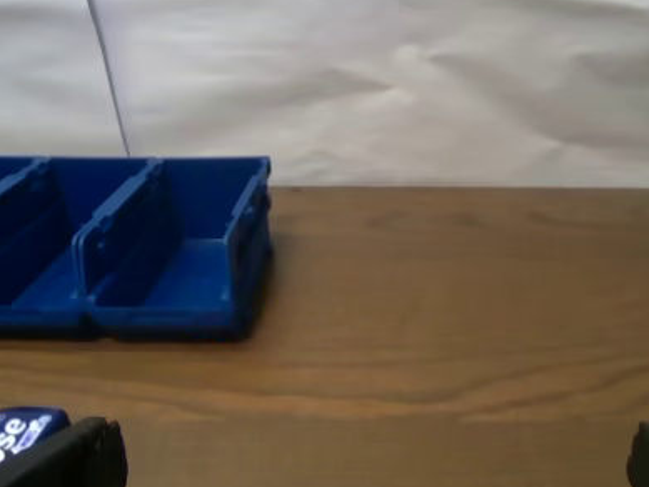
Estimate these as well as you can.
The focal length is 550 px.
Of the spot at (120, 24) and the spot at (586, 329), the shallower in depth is the spot at (586, 329).
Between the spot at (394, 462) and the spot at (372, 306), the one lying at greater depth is the spot at (372, 306).
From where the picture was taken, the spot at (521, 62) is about 21.0 in away.
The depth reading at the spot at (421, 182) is 24.0 in.
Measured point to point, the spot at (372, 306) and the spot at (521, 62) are 12.0 in apart.
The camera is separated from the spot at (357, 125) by 23.1 in.
